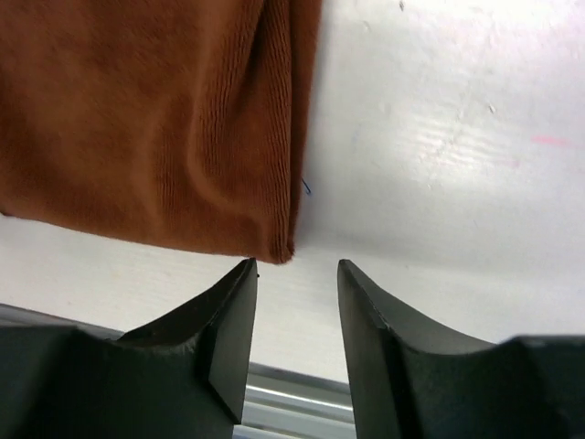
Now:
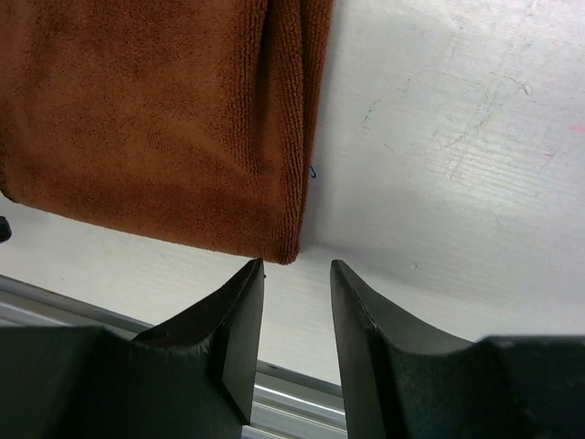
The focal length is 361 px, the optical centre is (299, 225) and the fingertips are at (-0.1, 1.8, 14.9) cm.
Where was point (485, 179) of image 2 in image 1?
[462, 187]
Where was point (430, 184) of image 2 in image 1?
[415, 193]
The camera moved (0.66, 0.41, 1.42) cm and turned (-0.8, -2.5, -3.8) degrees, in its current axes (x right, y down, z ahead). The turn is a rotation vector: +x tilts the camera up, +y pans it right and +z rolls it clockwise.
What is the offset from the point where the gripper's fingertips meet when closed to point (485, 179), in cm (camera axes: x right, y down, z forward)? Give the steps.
Match in image 1: (462, 187)
Lens distortion: small
With the camera's turn undone = (462, 187) rotated by (0.8, 2.5, 3.8) degrees = (484, 193)
Shift in y = 193 - 179 = 14 px
Pixels from centre = 193 - 225 = -32 px
Depth = (focal length * move down - pixels from centre * move ahead) / shift = (361 * 0.41 - (-32) * 1.42) / 14 = (148.01 - (-45.44)) / 14 = 193.45 / 14 = 13.8 cm
Right of the camera = (x - centre x) * depth / focal length = (485 - 299) * 13.8 / 361 = 7.1 cm
Down from the camera = (y - centre y) * depth / focal length = (179 - 225) * 13.8 / 361 = -1.8 cm
Offset = (right, down, depth) - fingertips = (7.1, -1.8, 13.8) - (-0.1, 1.8, 14.9) = (7.2, -3.6, -1.1) cm
Would the fingertips close on that exact spot? no
